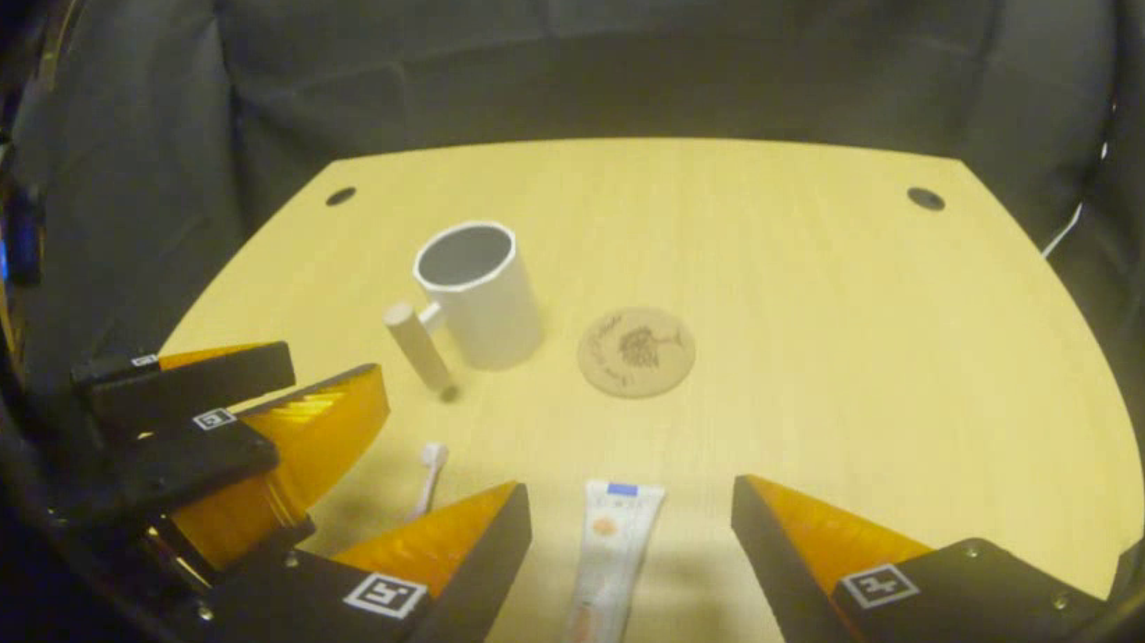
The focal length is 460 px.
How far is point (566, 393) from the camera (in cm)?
32.7
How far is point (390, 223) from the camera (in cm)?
53.7
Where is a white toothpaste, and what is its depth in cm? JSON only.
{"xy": [617, 504], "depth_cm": 25.4}
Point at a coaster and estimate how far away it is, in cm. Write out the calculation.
Location: (635, 347)
Endpoints: (578, 352), (694, 352)
Size in the image = 694 - 578 = 116 px
Actual size ≈ 8.8 cm
Depth = focal length · actual size / size in the image = 460 · 8.8 / 116 = 34.9 cm
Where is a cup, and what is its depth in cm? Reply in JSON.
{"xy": [468, 267], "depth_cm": 33.2}
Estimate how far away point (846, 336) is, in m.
0.341
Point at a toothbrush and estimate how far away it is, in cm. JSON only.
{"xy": [432, 448], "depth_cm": 28.9}
